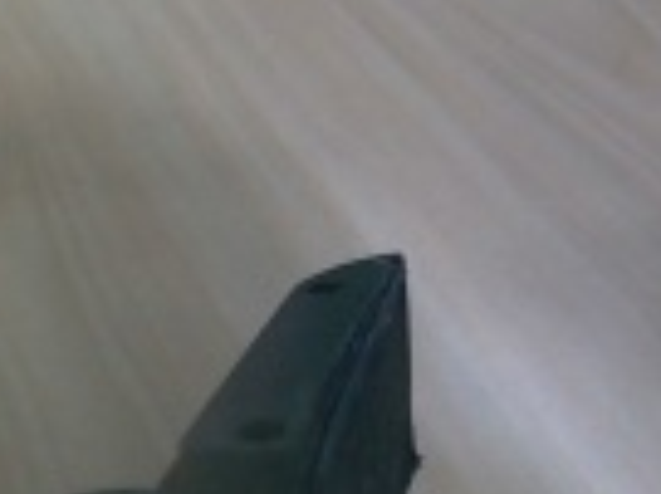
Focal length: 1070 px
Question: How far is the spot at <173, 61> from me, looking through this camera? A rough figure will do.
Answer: About 35 cm

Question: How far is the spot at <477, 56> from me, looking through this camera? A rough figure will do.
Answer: About 32 cm

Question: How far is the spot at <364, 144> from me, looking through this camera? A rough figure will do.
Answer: About 31 cm

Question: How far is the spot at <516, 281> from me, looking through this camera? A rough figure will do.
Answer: About 26 cm

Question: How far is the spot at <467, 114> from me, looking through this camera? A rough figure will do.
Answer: About 31 cm

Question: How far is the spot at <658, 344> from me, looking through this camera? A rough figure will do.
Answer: About 23 cm

